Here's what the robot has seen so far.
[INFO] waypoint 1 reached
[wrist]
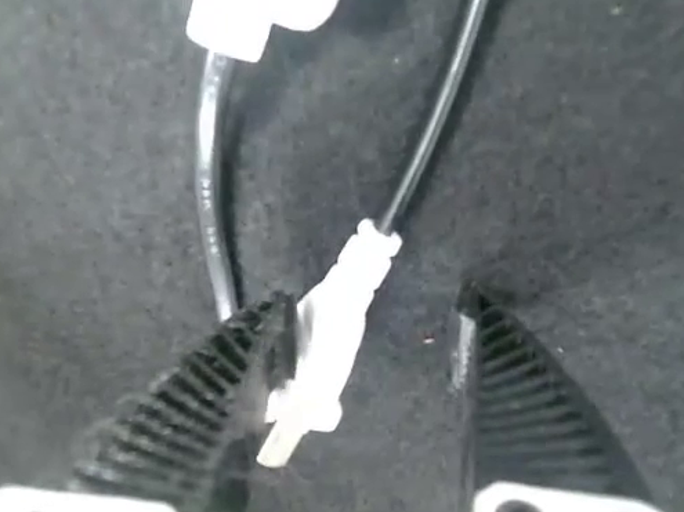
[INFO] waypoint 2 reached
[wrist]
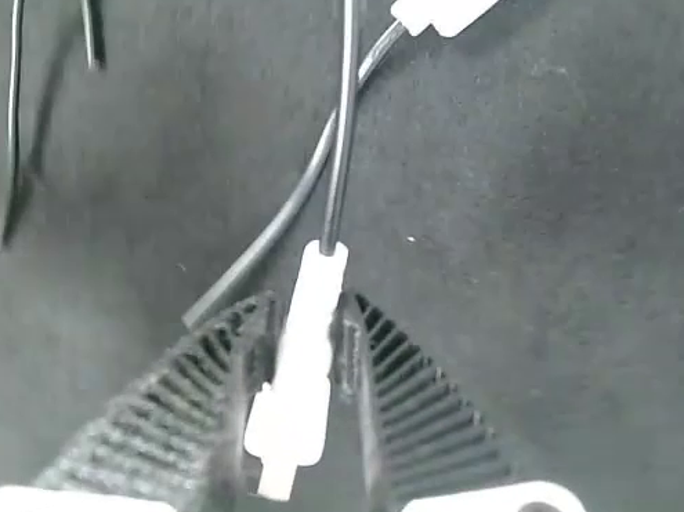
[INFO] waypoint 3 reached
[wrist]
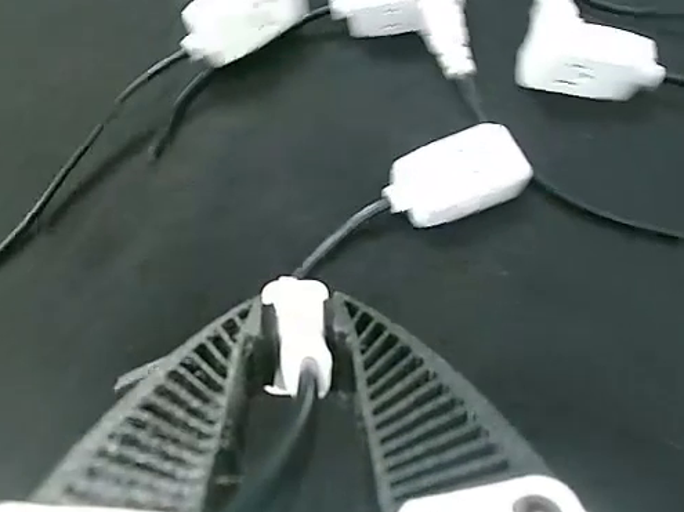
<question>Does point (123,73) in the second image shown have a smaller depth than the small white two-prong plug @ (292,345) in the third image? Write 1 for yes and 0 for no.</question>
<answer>0</answer>
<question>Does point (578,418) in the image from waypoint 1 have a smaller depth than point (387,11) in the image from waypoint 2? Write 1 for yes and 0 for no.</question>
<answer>1</answer>
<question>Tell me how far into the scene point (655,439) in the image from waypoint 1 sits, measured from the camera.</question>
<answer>14 centimeters</answer>
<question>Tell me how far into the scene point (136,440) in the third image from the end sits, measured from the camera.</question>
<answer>9 centimeters</answer>
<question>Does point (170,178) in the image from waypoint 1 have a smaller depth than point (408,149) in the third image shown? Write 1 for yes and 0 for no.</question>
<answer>1</answer>
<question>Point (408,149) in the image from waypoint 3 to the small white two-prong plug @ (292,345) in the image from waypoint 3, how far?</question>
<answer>18 centimeters</answer>
